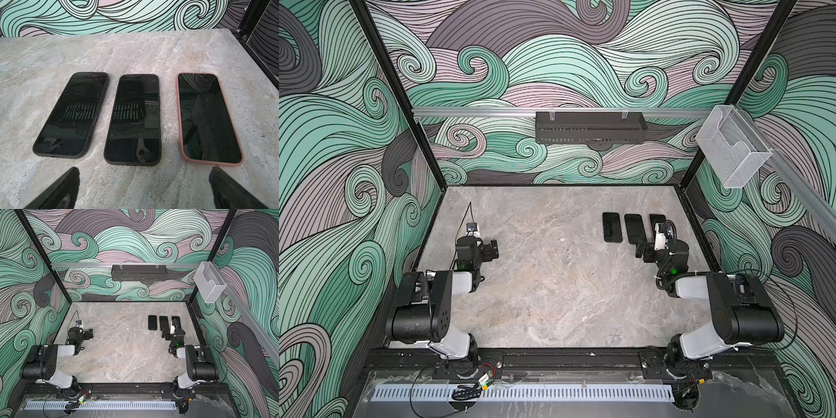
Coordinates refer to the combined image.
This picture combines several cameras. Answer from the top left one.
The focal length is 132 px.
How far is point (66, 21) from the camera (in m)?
0.399
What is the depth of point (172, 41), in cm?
34.0
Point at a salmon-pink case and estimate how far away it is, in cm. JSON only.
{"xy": [210, 117], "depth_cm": 19.2}
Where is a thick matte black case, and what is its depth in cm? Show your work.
Position in the image: (71, 115)
Edge pixels: (55, 157), (101, 72)
Span in pixels = √((101 - 55)² + (157 - 72)²) = 97 px
Real span ≈ 15.3 cm
Depth = focal length × real span / span in pixels = 132 × 15.3 / 97 = 20.8 cm
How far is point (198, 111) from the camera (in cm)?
19.9
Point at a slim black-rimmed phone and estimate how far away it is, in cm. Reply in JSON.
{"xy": [133, 119], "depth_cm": 19.8}
